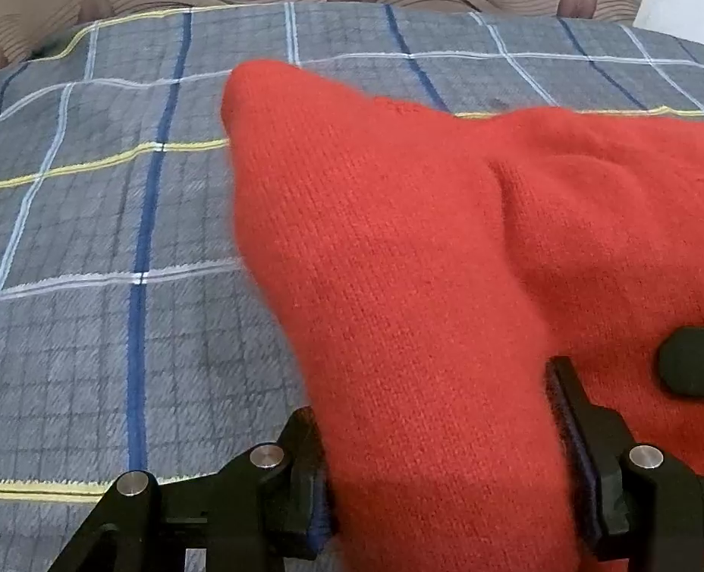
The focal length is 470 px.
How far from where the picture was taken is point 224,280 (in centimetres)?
22.7

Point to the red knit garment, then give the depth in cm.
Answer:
[491,262], 9.9 cm

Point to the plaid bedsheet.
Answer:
(36,262)

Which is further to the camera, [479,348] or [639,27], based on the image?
[639,27]

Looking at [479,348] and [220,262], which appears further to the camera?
[220,262]

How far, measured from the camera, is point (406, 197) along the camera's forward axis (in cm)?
9.8

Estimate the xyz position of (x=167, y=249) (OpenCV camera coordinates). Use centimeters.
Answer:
(-10.1, -1.7, 23.8)

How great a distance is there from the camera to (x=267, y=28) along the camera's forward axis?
39.5cm

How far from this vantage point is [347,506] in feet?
0.252

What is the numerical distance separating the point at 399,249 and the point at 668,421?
83 millimetres

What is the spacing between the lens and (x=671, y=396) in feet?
0.323

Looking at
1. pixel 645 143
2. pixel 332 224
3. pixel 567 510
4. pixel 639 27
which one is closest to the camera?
pixel 567 510

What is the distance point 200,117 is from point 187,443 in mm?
235

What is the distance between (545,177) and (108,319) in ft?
0.669

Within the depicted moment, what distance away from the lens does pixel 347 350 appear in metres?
0.085

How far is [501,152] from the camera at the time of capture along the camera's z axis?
0.118m

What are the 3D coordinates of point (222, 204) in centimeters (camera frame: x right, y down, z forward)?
(-7.6, -4.5, 26.0)

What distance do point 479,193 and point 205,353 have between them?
0.473 ft

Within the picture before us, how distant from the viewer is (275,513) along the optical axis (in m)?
0.073
